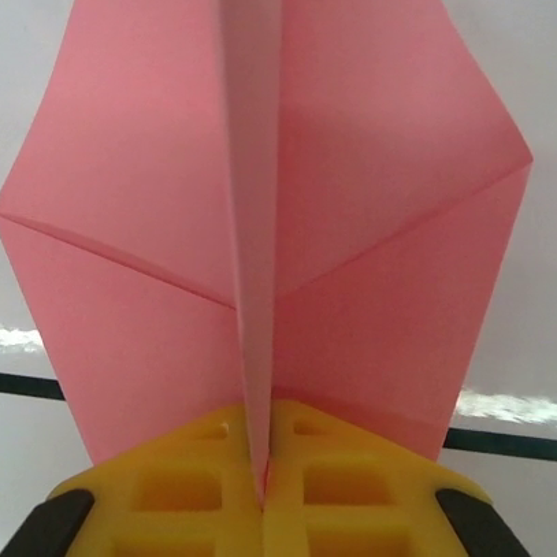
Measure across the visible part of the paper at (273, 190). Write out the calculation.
True size ≈ 9.5 cm
Opposite edges: (37, 115), (499, 262)
Size in the image = √((499 - 37)² + (262 - 115)²) = 485 px
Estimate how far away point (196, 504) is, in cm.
7.2
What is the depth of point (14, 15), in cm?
12.5
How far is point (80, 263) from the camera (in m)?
0.102
